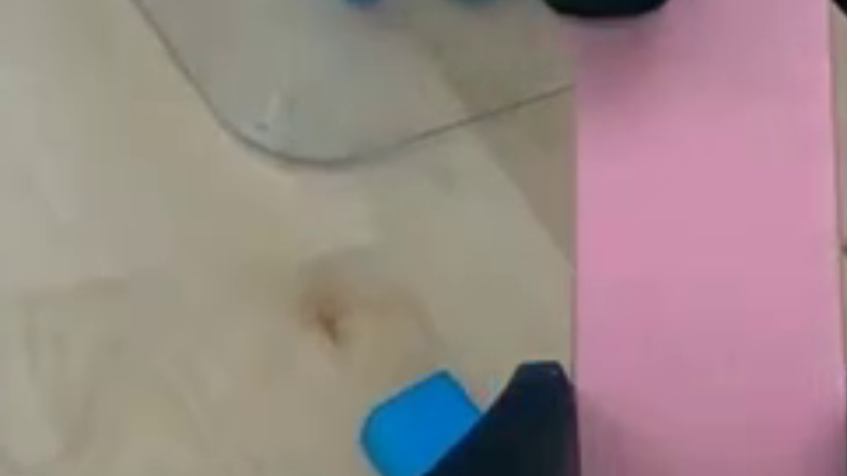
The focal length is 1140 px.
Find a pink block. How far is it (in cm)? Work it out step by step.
Pixel: (712, 369)
Edge pixels: (577, 233), (839, 230)
Size in pixels = √((839 - 577)² + (233 - 230)²) = 262 px
Physical size ≈ 2.3 cm
Distance from the camera = focal length × physical size / size in pixels = 1140 × 2.3 / 262 = 10.0 cm
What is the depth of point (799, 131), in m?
0.103
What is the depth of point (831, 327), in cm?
9.9
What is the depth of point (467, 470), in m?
0.082
